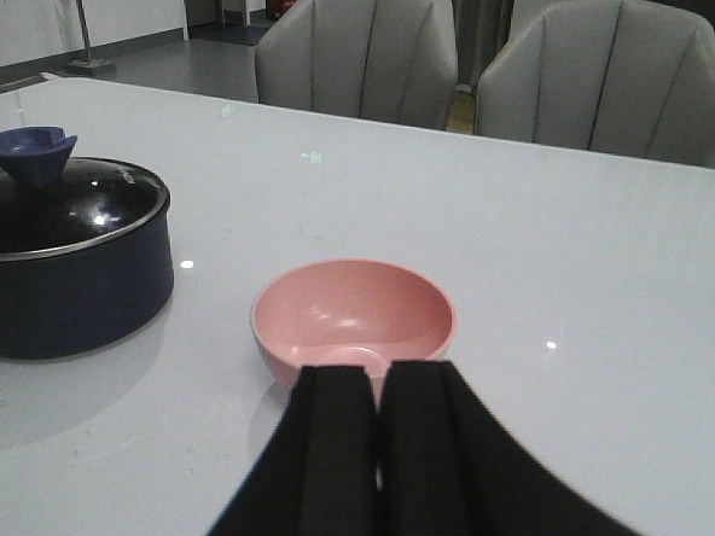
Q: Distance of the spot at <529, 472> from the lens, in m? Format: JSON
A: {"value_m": 0.085}
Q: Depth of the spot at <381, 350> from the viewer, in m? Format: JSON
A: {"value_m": 0.445}
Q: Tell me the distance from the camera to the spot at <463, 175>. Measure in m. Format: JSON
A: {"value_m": 0.766}
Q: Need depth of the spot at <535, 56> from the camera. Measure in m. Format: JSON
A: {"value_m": 1.215}
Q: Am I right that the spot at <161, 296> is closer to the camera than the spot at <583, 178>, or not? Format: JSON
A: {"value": true}
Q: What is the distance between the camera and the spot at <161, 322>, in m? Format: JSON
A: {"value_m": 0.475}
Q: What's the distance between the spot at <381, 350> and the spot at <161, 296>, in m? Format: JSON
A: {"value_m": 0.182}
